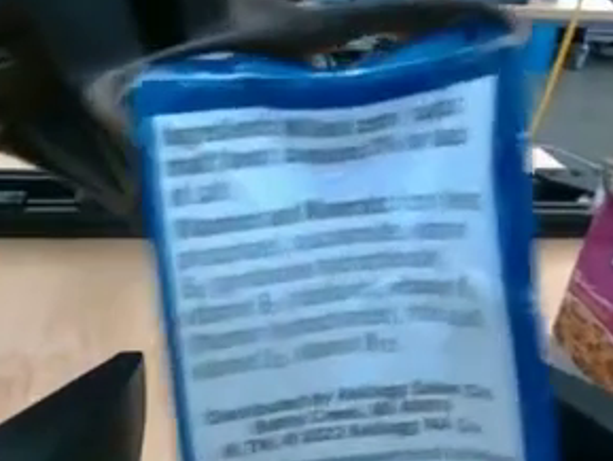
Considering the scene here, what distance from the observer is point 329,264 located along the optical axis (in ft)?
0.227

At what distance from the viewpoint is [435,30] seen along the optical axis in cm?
7.1

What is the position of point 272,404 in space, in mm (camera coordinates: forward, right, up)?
(69, -4, -18)

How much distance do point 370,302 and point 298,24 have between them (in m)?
0.029

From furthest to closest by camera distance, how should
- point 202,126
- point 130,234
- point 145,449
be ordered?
point 130,234
point 145,449
point 202,126

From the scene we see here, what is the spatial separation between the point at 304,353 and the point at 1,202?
16.60 inches

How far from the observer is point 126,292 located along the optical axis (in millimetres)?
401

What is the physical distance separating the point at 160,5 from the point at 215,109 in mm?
86

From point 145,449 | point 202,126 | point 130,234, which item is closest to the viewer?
point 202,126

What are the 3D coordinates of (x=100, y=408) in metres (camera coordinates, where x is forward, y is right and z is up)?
(0.081, -0.025, -0.022)

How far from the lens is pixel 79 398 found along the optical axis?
0.274ft

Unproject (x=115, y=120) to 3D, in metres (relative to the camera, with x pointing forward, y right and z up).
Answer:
(0.133, -0.038, 0.022)

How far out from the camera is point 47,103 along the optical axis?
0.481 ft

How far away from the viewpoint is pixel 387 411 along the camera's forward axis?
2.73 inches

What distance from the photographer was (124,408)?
0.292 feet

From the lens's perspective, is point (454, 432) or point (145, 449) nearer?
point (454, 432)

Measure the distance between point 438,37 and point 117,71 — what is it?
3.19 inches

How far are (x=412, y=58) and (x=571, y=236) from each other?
18.93 inches

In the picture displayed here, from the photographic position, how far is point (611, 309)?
32.8 cm

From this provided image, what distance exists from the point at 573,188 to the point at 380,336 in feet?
1.697

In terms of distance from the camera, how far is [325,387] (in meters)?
0.069

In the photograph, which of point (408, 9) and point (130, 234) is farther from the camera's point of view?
point (130, 234)
